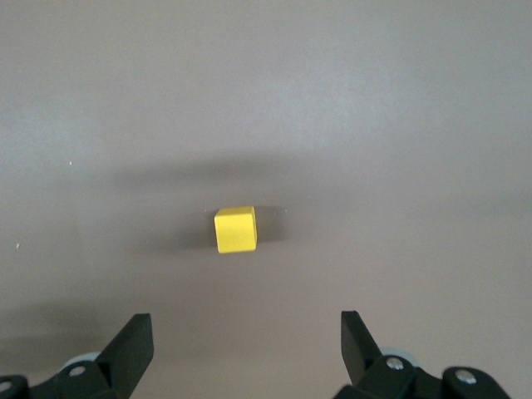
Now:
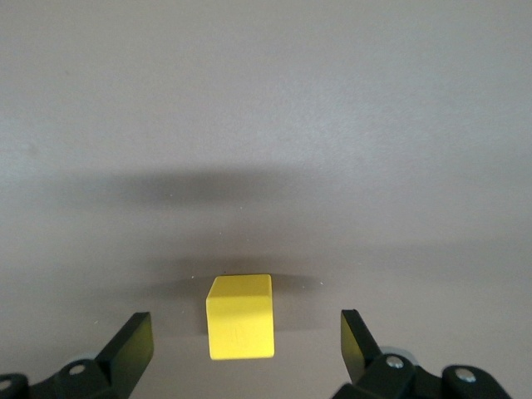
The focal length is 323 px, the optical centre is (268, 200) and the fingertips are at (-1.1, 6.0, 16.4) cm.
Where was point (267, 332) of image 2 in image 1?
[251, 236]
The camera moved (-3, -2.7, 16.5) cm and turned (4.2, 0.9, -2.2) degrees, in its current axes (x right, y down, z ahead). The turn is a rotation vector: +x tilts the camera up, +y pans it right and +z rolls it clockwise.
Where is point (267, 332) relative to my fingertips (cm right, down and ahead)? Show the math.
In image 1: (251, 236)
Lens distortion: small
Without the rotation = (251, 236) rotated by (-4.2, -0.9, 2.2) degrees = (244, 259)
Disparity in y = 259 - 332 = -73 px
Pixels from centre = 259 - 200 = 59 px
Depth = (focal length · move down - pixels from centre · move ahead) / disparity = (323 · (-2.7) - 59 · 16.5) / (-73) = (-872.1 - 973.5) / (-73) = -1845.6 / (-73) = 25.3 cm
Right of the camera = (x - centre x) · depth / focal length = (267 - 268) · 25.3 / 323 = -0.1 cm
Down from the camera = (y - centre y) · depth / focal length = (332 - 200) · 25.3 / 323 = 10.3 cm
From the fingertips = (right, down, depth) - fingertips = (-0.1, 10.3, 25.3) - (-1.1, 6.0, 16.4) = (1.0, 4.3, 8.9) cm
Would closing now pinch that exact spot? no
